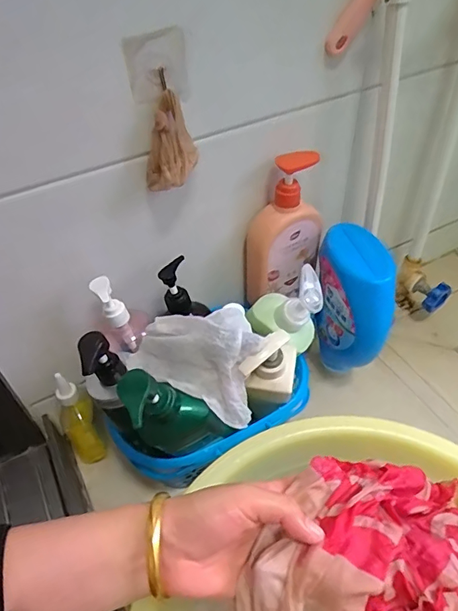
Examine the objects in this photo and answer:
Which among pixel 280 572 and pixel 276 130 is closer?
pixel 280 572

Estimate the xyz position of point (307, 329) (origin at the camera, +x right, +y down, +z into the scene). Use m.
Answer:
(0.095, 0.029, 0.561)

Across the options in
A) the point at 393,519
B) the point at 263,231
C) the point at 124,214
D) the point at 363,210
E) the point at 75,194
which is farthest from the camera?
the point at 363,210

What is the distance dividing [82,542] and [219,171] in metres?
0.381

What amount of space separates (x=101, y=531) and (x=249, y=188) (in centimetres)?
39.8

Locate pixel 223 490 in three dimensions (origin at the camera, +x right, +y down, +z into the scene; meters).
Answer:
(-0.003, 0.124, 0.314)

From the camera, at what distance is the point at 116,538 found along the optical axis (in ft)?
0.979

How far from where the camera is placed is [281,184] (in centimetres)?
56.5

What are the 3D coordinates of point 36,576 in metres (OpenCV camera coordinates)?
(-0.116, 0.164, 0.282)

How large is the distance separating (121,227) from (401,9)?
36.2 cm

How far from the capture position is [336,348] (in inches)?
25.29

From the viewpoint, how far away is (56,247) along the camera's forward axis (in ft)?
1.714

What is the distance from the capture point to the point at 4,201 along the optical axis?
0.432 meters

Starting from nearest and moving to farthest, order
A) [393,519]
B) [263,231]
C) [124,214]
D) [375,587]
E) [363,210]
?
[375,587] → [393,519] → [124,214] → [263,231] → [363,210]

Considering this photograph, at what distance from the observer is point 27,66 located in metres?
0.257

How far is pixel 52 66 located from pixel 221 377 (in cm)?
29.7

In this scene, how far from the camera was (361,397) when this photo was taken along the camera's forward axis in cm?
71.9

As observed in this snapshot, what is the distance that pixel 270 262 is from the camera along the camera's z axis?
2.001 feet

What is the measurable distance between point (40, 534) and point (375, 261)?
1.470 ft

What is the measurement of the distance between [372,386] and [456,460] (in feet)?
0.873

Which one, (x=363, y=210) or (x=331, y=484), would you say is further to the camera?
(x=363, y=210)

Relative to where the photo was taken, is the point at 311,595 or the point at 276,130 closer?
the point at 311,595

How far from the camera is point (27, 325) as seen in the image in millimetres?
588
